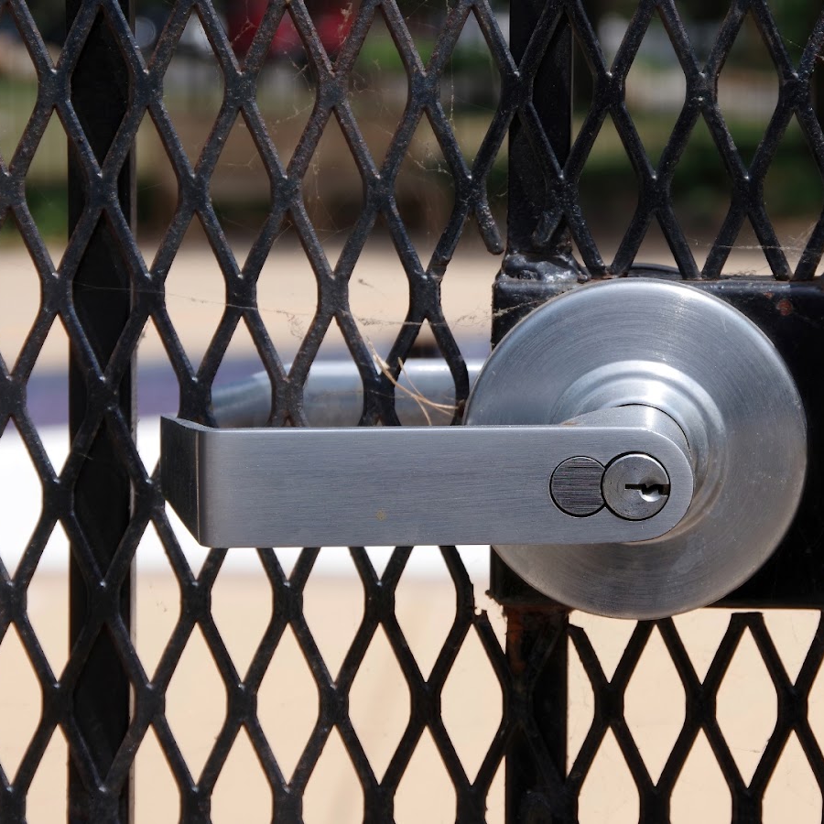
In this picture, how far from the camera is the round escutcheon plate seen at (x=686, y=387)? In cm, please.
around 49.2 cm
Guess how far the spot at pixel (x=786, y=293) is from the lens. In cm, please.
around 51.5 cm
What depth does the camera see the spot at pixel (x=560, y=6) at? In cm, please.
around 52.6 cm
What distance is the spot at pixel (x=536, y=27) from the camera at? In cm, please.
around 52.6 cm
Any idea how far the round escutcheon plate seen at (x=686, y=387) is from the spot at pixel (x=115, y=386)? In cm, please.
around 16.4 cm
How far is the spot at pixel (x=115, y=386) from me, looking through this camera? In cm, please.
around 54.7 cm
